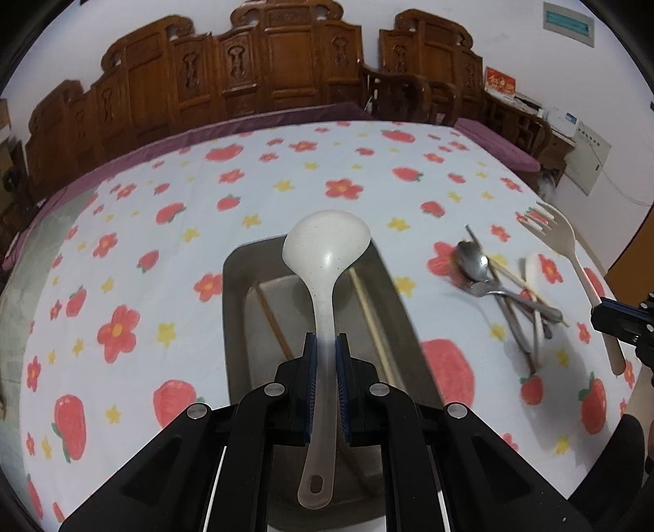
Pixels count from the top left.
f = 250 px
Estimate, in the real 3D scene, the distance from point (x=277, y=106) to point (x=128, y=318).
roughly 43.8 inches
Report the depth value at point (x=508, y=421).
roughly 6.0 inches
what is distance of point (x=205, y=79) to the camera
roughly 30.4 inches
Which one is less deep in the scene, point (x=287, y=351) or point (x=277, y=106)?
point (x=287, y=351)
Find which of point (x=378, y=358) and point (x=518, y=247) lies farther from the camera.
point (x=518, y=247)
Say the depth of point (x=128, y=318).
roughly 8.2 inches
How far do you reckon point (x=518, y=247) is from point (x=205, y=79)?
roughly 50.7 inches
